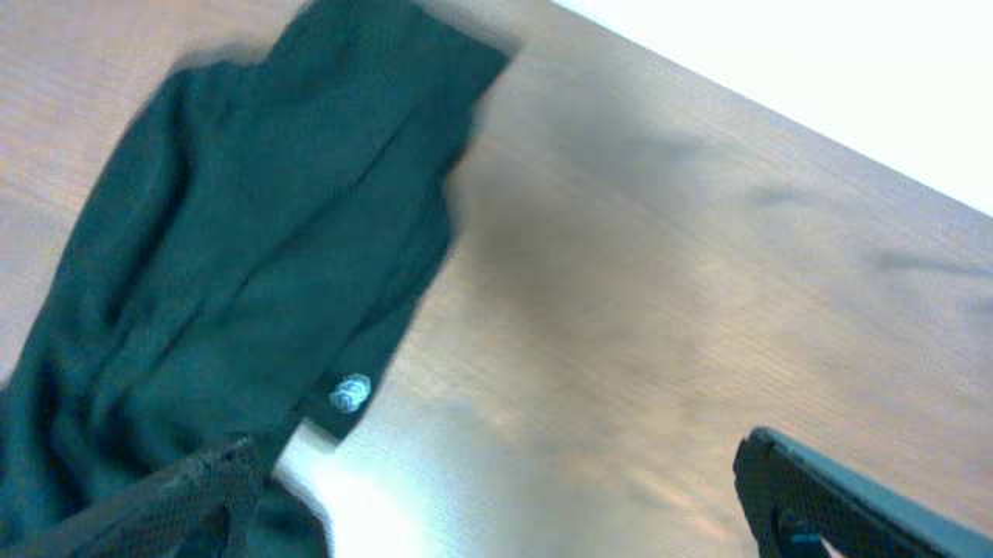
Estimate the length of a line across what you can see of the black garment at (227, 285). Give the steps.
Physical size ≈ 20.6 cm
Edges: (83, 210), (385, 368)
Size in pixels = √((385 - 83)² + (368 - 210)²) = 341 px
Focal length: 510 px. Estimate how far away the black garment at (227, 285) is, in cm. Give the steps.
Depth = focal length × physical size / size in pixels = 510 × 20.6 / 341 = 30.8 cm
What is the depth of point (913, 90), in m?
0.39
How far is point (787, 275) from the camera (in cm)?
39.5
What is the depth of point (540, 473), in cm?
33.7
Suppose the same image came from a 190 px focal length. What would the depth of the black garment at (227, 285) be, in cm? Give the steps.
Depth = focal length × physical size / size in pixels = 190 × 20.6 / 341 = 11.5 cm
